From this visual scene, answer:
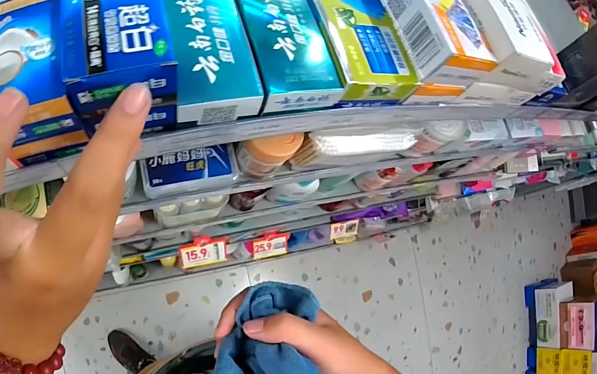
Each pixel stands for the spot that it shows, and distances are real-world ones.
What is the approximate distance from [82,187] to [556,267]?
2560 mm

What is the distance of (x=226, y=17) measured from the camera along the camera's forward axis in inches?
8.17

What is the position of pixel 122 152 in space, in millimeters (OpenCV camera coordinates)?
(-69, -15, 141)

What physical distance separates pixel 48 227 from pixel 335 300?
1431 mm

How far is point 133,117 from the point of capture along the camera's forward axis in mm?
144

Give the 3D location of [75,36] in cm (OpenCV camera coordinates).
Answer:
(-8.8, -6.8, 13.3)

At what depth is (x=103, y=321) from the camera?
1141 mm

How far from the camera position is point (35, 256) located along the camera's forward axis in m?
0.132

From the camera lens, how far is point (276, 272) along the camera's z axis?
1424 millimetres

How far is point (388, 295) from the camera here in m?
1.540

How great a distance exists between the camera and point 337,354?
28.4cm

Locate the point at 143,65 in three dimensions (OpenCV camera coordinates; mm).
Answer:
(-59, -51, 140)

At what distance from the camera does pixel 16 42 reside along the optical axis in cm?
13.3

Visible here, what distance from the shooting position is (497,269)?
5.984ft
